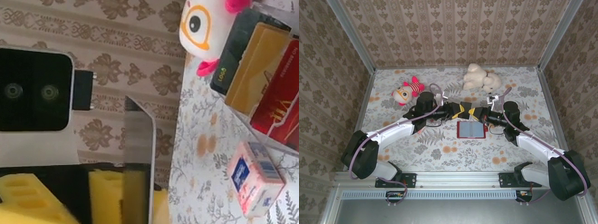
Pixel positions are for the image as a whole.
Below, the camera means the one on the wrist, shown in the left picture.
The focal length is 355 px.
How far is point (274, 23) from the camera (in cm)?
32.5
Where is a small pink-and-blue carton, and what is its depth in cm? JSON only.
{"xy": [254, 176], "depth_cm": 37.3}
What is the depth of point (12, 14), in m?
0.712
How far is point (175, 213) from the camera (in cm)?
67.7
